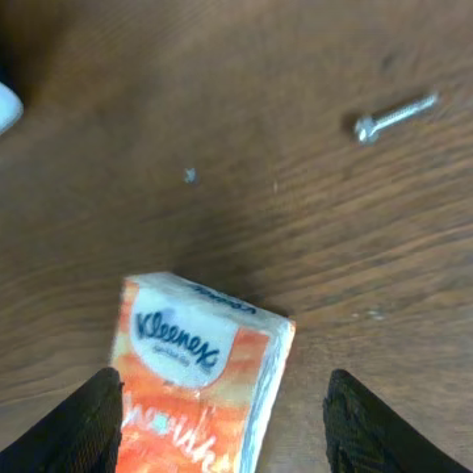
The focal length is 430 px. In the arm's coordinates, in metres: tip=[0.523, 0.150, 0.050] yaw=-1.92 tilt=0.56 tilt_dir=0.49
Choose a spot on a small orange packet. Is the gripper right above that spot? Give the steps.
Small orange packet: at (201, 347)
Going straight down, the gripper lands at: (255, 358)
Gap right in the image: about -0.016 m
Gap up in the image: about 0.002 m
Image right, in the arm's axes = (cos(yaw), sin(yaw)) = (cos(-1.92), sin(-1.92)) = (-0.342, -0.940)
Image up, in the arm's axes = (-sin(yaw), cos(yaw)) = (0.940, -0.342)
Move = gap right * image right + gap up * image up = -0.016 * (-0.342, -0.940) + 0.002 * (0.940, -0.342) = (0.007, 0.014) m
New position = tip + move = (0.523, 0.150) + (0.007, 0.014) = (0.530, 0.164) m
Length of the move = sqrt(0.007^2 + 0.014^2) = 0.016 m
Lined up (within 0.02 m)? 0.016 < 0.02, so yes
